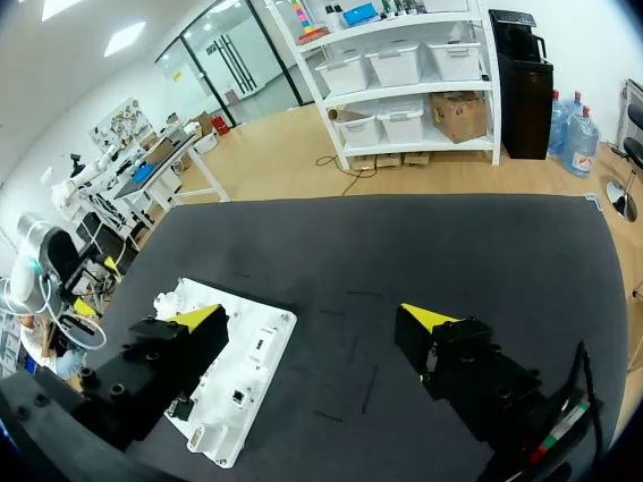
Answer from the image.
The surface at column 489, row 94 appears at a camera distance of 903 millimeters.
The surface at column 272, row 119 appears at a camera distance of 3060 millimeters.
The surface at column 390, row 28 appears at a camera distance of 1097 millimeters.
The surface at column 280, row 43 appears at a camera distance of 2195 millimeters.
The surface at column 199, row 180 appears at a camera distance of 2615 millimeters.
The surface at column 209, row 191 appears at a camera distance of 2193 millimeters.
